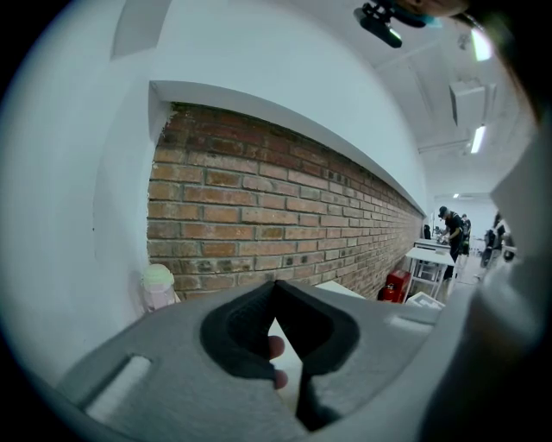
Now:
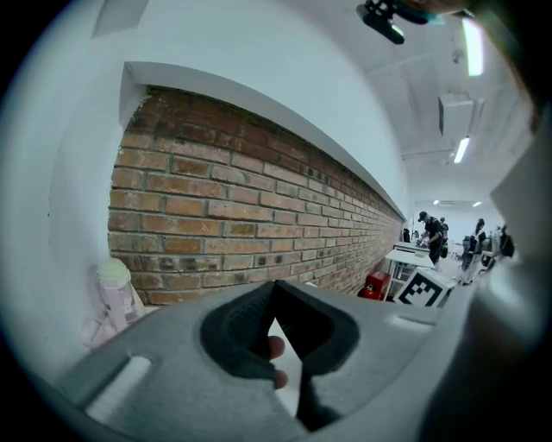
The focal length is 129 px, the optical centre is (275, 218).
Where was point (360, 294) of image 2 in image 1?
[380, 293]
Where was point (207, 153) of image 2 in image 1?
[237, 164]
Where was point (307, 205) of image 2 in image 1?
[329, 207]
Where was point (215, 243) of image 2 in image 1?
[248, 245]
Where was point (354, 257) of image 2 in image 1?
[375, 256]
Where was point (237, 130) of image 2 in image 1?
[262, 141]
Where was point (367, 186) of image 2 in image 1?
[385, 184]
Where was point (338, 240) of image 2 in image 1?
[359, 239]
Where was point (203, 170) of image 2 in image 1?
[235, 180]
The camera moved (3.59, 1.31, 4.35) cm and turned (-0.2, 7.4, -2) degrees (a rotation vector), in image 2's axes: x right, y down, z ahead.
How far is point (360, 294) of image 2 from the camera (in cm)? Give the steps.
Same point in image 1: (380, 293)
Lens distortion: too large to triangulate
Depth by eye ≈ 117.3 cm
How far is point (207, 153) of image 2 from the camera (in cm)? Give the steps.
Same point in image 1: (237, 164)
Lens distortion: too large to triangulate
Depth by eye ≈ 35.4 cm
